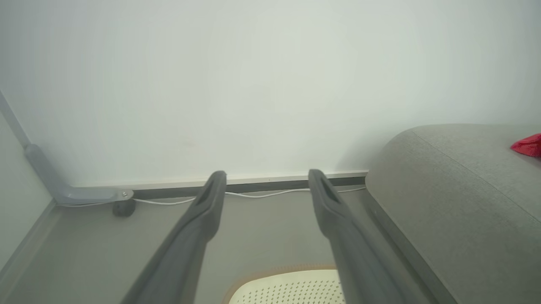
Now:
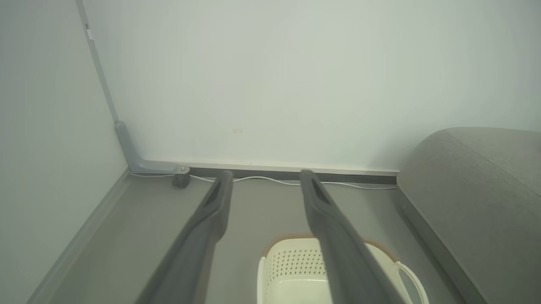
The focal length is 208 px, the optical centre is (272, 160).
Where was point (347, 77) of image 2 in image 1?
[308, 76]
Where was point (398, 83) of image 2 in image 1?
[362, 81]
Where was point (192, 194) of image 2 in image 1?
[139, 223]
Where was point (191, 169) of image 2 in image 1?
[135, 192]
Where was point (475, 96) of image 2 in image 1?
[437, 91]
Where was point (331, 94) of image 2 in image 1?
[291, 96]
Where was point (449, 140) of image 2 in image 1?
[418, 141]
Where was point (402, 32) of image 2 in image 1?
[364, 24]
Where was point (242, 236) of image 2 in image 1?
[202, 270]
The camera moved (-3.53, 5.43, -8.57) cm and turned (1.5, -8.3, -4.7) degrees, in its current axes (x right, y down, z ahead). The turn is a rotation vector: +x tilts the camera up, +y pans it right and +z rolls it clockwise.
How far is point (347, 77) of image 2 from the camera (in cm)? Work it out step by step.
Same point in image 1: (308, 76)
Lens distortion: small
With the camera's turn undone = (308, 76) rotated by (-1.5, 8.3, 4.7) degrees = (346, 84)
Shift in y = 84 - 77 = 7 px, too small to triangulate
Depth by eye ≈ 62.8 cm
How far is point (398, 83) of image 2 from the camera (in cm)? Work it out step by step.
Same point in image 1: (362, 81)
Lens distortion: small
With the camera's turn undone = (362, 81) rotated by (-1.5, 8.3, 4.7) degrees = (406, 91)
Shift in x = 406 - 398 = 8 px, too small to triangulate
Depth by eye ≈ 64.1 cm
